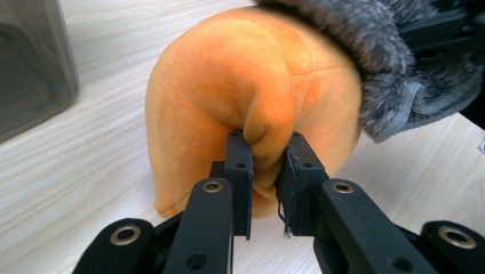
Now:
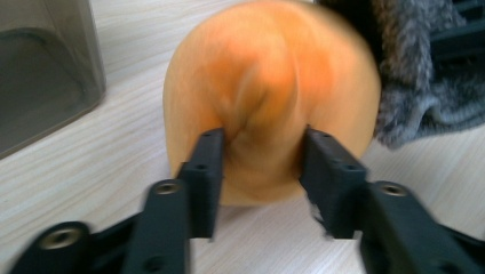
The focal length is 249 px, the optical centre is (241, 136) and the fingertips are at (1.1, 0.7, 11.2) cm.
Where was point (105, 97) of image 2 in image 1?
[78, 97]
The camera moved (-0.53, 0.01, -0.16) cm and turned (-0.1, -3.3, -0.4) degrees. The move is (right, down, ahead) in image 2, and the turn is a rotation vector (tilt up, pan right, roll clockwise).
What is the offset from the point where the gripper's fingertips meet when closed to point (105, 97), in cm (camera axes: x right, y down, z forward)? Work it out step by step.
Match in image 1: (78, 97)
Lens distortion: small
Corrected for the turn = (78, 97) rotated by (0.1, 3.3, 0.4) degrees = (98, 97)
Disparity in x = 98 - 105 = -7 px, too small to triangulate
Estimated depth: about 20.2 cm
Right of the camera = (x - centre x) * depth / focal length = (105 - 241) * 20.2 / 249 = -11.0 cm
Down from the camera = (y - centre y) * depth / focal length = (97 - 136) * 20.2 / 249 = -3.2 cm
Offset = (right, down, depth) - fingertips = (-11.0, -3.2, 20.2) - (1.1, 0.7, 11.2) = (-12.1, -3.9, 9.0) cm
Between the fingers? no
